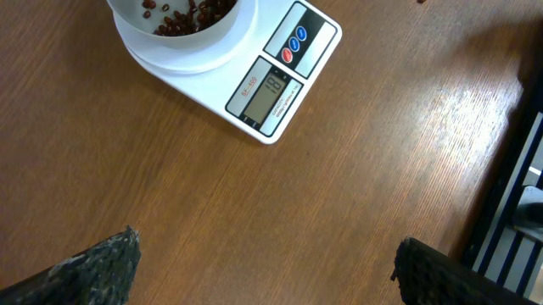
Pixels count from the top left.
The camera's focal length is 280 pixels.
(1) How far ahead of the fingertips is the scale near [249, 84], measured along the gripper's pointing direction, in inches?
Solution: 8.3
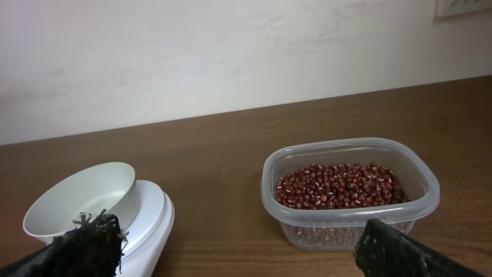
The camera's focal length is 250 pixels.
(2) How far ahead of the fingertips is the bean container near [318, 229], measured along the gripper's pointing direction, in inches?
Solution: 4.0
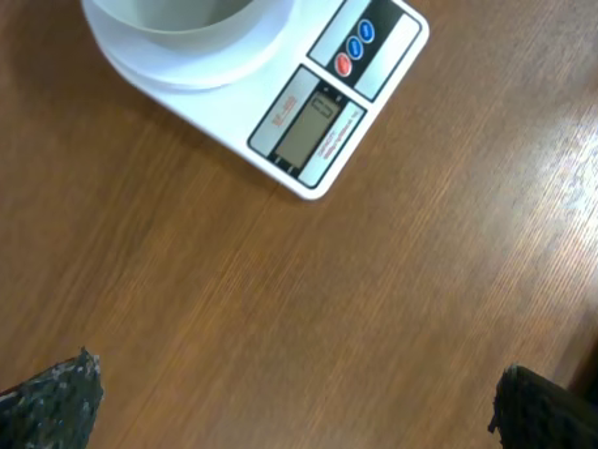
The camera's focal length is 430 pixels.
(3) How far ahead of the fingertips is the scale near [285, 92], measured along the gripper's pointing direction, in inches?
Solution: 8.9
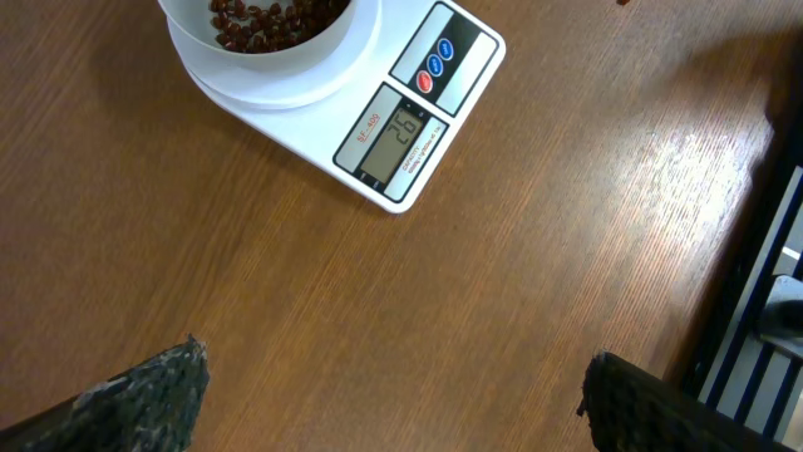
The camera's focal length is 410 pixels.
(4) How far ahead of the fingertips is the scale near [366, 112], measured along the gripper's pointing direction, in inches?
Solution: 8.5
